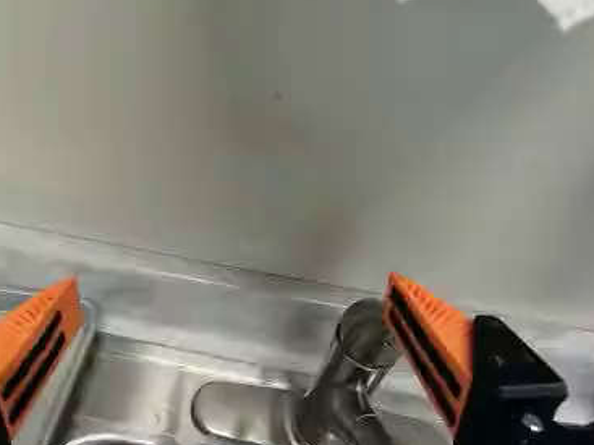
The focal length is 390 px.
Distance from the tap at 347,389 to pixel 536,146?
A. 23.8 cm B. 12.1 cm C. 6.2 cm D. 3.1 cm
A
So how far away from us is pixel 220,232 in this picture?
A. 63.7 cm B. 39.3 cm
B
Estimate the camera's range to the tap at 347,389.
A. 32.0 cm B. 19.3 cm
A
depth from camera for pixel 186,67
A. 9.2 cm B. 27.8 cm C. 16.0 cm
B
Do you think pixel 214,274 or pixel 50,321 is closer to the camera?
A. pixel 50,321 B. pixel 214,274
A
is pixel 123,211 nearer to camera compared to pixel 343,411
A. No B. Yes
A
